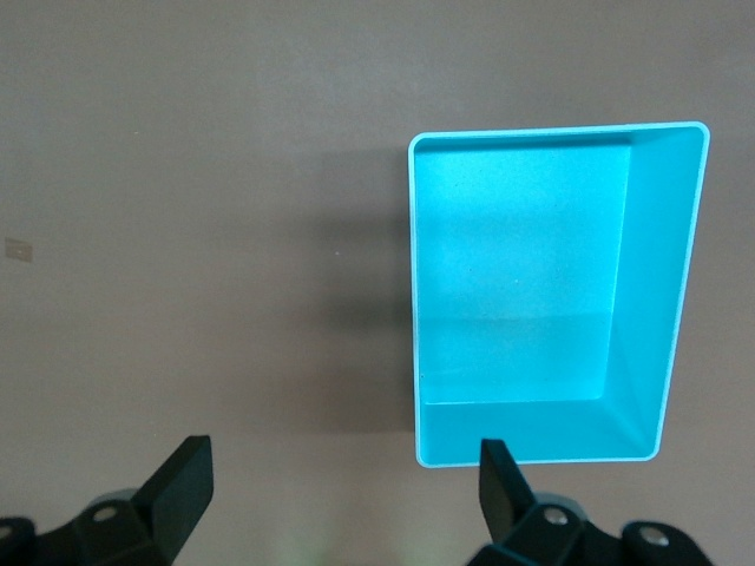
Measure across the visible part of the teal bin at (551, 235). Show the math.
Actual span ≈ 25.6 cm
Edge pixels: (413, 298), (683, 291)
Span in the image = sqrt((683 - 413)^2 + (298 - 291)^2) = 270 px
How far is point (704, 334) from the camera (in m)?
0.516
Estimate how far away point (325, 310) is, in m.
0.514
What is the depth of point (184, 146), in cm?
46.4
